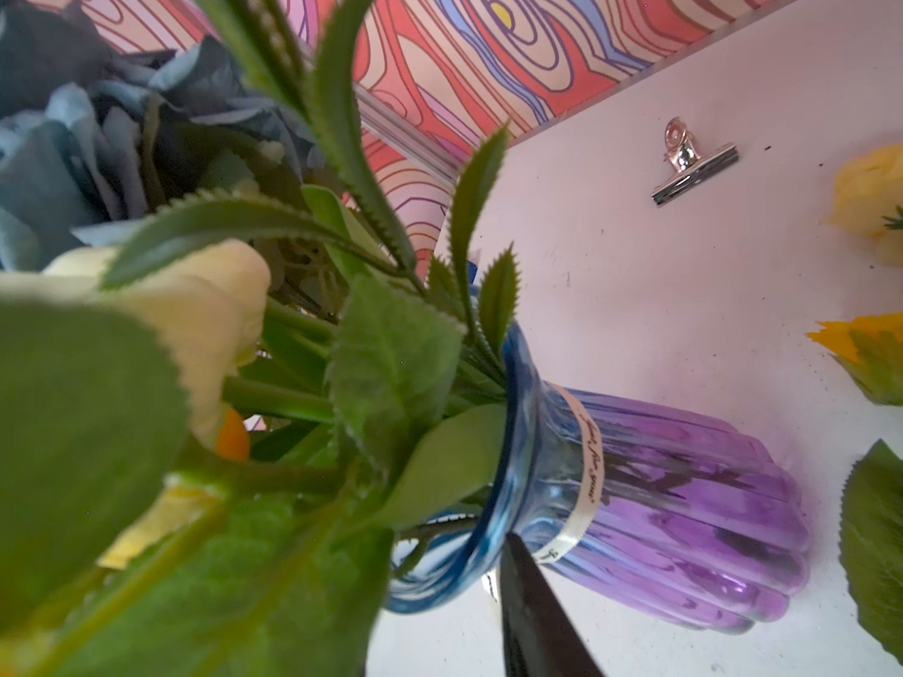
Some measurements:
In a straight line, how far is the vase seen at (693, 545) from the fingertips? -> 12.9 cm
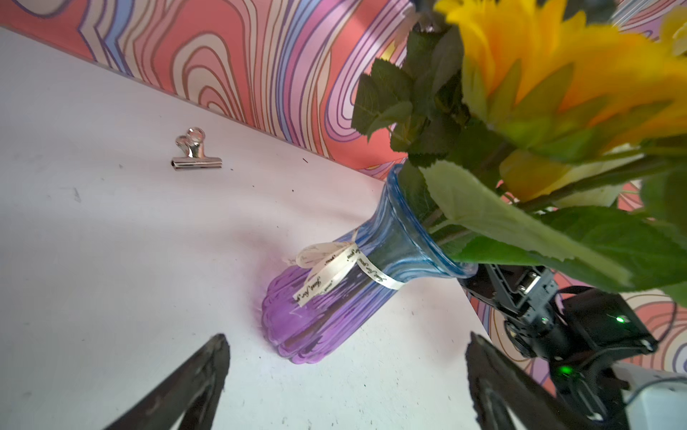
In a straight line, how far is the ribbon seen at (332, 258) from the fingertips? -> 9.5 cm
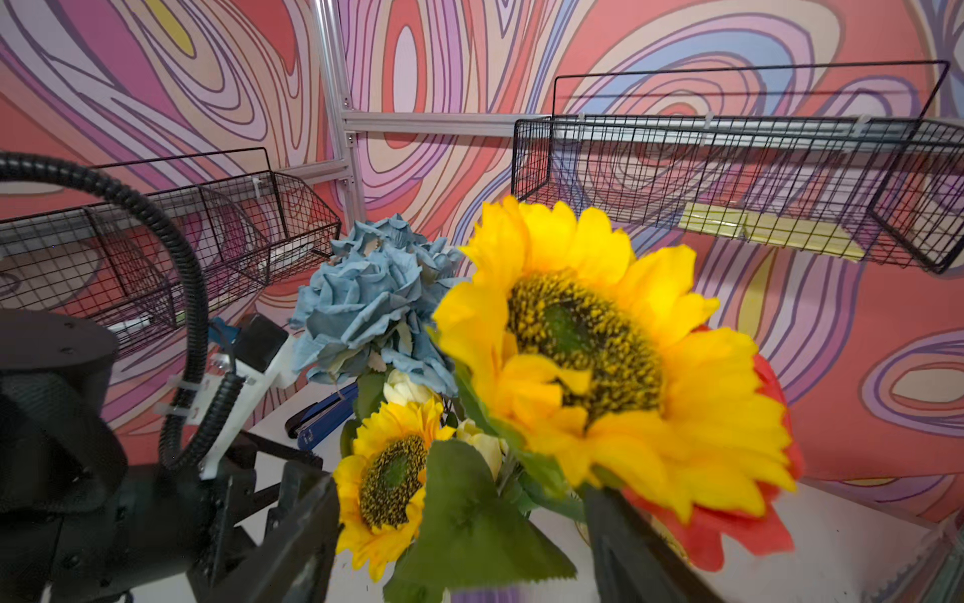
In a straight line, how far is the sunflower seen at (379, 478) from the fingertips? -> 13.0 cm
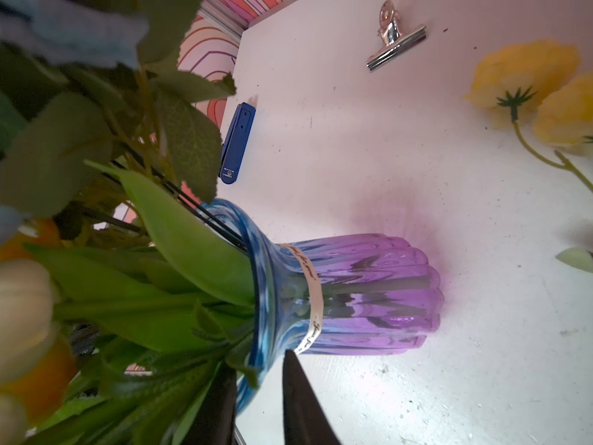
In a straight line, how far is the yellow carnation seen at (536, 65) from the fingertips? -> 26.1 cm
